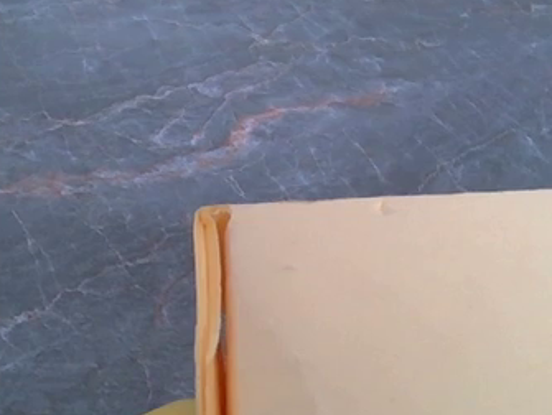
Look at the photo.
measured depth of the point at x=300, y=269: 2.5 inches
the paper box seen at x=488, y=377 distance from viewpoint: 2.2 inches
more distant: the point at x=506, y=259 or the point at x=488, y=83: The point at x=488, y=83
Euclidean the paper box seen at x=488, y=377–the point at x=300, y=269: 0.8 inches
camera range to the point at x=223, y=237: 2.6 inches
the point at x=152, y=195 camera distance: 8.5 inches
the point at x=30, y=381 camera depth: 6.5 inches
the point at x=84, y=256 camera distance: 7.6 inches
